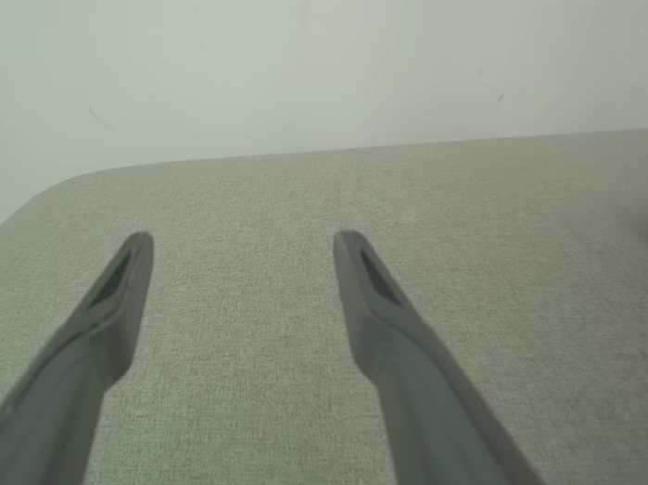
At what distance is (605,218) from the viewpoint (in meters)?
0.351

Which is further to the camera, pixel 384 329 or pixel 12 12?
pixel 12 12

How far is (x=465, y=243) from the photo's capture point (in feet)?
1.076

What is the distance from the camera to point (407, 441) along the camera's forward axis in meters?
0.076

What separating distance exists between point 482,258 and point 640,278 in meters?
0.086

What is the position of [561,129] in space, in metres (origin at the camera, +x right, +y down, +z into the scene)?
(0.332, -0.162, 0.700)

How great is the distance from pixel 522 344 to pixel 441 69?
0.484m

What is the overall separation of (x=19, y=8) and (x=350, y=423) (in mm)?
681

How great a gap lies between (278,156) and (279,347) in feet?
0.927

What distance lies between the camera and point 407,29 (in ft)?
2.008

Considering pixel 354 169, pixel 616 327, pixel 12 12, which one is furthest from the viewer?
pixel 12 12

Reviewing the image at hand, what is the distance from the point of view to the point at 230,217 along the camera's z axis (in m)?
0.371

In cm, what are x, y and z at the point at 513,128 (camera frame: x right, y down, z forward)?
(26.5, -16.5, 69.6)

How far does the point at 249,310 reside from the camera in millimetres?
278

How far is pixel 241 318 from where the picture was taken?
273 mm

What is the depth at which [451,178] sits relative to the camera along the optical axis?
0.418 m

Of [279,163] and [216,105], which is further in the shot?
[216,105]

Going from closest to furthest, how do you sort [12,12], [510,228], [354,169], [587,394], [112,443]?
[112,443]
[587,394]
[510,228]
[354,169]
[12,12]

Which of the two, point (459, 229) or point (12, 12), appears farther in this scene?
point (12, 12)

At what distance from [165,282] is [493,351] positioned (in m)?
0.204

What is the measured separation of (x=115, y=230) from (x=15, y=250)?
9.9 centimetres

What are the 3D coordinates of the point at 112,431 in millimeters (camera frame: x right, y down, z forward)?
(-106, 97, 214)

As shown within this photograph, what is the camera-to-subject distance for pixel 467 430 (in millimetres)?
69
